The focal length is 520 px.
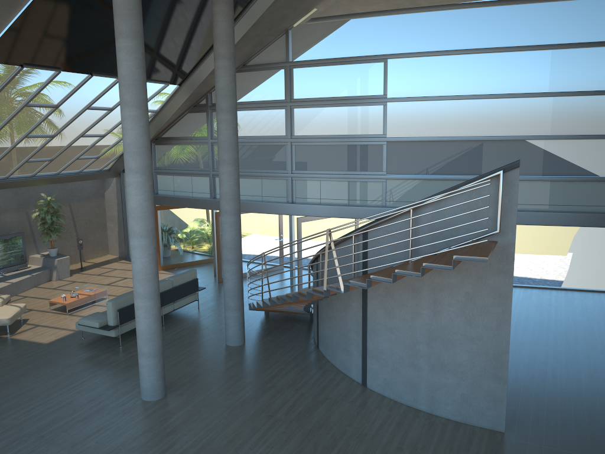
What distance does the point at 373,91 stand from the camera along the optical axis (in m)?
12.2

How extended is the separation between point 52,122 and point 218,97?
4632mm

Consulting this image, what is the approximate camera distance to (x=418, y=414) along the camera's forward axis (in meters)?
7.54

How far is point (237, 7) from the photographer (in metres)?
10.6

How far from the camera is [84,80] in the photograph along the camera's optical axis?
10514 millimetres

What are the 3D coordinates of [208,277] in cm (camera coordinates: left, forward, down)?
(269, 1503, 145)

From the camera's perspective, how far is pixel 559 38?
1091 cm

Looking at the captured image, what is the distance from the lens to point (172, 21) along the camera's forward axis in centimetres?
998

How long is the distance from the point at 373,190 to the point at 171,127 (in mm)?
6460

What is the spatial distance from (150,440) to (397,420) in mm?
3377

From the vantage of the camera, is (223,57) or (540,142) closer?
(223,57)

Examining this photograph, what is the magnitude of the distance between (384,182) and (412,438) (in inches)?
266

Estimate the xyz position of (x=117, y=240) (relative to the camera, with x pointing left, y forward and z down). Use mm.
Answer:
(6279, 17761, 451)

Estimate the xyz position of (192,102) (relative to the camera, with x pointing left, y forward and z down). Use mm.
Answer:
(3016, 14420, -3423)

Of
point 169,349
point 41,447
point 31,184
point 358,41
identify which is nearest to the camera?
point 41,447

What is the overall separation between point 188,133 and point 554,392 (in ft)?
36.6

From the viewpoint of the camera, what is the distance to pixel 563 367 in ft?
29.4

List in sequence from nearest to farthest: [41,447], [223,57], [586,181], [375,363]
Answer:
[41,447] < [375,363] < [223,57] < [586,181]

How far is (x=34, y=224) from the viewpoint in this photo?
50.7ft

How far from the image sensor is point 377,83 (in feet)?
39.9

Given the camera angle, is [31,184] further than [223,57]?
Yes

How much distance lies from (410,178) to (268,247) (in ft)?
16.6

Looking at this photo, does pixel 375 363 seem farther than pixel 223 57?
No
